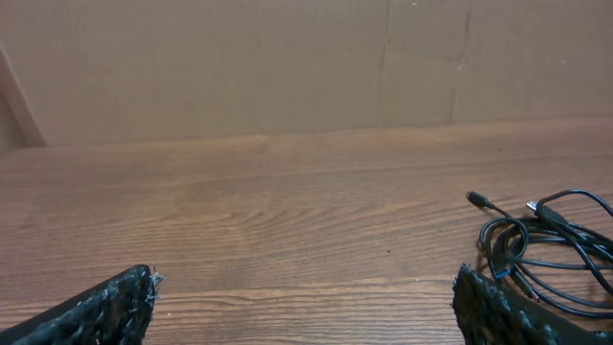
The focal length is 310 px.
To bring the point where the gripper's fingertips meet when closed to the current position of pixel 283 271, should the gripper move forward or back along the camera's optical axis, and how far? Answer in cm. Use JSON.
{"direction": "forward", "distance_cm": 21.9}

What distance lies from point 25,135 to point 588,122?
43.00 inches

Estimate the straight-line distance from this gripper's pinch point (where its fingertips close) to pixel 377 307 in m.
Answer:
0.21

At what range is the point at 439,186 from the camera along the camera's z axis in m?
0.43

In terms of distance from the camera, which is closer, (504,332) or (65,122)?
(504,332)

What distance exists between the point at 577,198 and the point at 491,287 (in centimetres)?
43.3

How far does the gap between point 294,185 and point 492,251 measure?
0.26m

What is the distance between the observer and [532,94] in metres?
0.61

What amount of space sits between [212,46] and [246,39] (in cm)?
6.1

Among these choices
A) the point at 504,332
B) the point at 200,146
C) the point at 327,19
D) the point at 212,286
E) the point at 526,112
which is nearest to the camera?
the point at 504,332

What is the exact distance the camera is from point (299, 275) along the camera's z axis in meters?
0.31

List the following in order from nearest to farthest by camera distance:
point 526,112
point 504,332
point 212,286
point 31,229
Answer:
point 504,332, point 212,286, point 31,229, point 526,112

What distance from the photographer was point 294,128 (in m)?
0.62

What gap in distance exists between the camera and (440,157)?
19.79 inches

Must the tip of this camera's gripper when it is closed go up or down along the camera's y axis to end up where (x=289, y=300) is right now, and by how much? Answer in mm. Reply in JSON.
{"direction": "down", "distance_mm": 83}

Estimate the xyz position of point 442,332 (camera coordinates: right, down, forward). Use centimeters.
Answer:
(11.0, 12.9, 25.1)

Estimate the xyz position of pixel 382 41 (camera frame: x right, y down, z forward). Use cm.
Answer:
(13.3, -23.3, 54.8)

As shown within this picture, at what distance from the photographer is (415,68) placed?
1.882 ft

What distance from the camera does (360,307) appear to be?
275 millimetres

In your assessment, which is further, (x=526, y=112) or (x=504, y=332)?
(x=526, y=112)

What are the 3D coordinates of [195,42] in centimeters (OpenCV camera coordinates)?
(-19.1, -22.4, 53.1)

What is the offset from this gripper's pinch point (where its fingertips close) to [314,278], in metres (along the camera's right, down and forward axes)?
(0.008, 0.069, 0.210)

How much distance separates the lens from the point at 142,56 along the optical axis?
0.54 m

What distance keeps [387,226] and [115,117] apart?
53.8 centimetres

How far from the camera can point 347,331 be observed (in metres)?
0.26

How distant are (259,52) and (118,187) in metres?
0.32

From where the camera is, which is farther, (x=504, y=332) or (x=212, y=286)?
(x=212, y=286)
